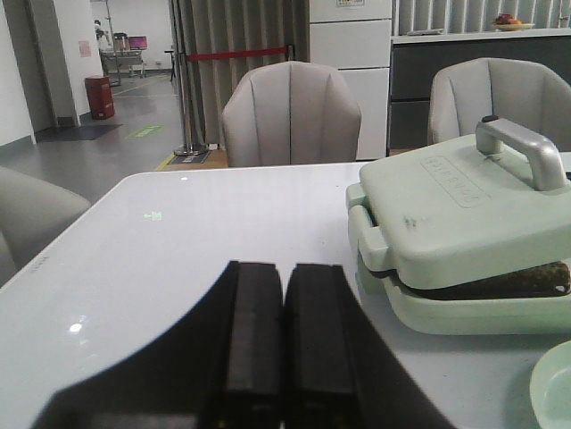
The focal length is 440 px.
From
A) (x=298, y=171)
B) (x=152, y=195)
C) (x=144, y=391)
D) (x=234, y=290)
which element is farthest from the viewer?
(x=298, y=171)

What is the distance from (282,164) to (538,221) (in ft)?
4.21

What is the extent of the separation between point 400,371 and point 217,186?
0.77 m

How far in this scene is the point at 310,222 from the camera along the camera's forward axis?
2.159 feet

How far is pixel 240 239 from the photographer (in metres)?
0.61

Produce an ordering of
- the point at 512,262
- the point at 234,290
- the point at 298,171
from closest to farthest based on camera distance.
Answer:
the point at 234,290, the point at 512,262, the point at 298,171

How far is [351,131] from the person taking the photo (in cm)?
142.7

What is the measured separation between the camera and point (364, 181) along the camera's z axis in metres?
0.53

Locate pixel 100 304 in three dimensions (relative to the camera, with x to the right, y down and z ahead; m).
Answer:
(-0.203, 0.118, 0.484)

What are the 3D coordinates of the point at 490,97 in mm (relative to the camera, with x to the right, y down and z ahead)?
(616, -296, 1338)

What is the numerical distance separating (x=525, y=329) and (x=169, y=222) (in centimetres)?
50.2

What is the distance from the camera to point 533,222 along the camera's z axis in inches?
13.39

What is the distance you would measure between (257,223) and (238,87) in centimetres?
97.5

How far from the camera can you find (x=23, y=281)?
53.8cm

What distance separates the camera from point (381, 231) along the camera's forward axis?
0.41m

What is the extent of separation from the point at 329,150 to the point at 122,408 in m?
1.48

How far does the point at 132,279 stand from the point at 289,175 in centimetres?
41.4

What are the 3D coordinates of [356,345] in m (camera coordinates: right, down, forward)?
(0.013, 0.027, 0.081)

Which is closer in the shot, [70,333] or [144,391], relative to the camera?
[144,391]

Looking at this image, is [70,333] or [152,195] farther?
[152,195]

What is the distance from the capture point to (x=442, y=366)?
0.37m

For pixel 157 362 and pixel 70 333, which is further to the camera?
pixel 70 333

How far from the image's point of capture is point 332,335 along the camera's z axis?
8.3cm
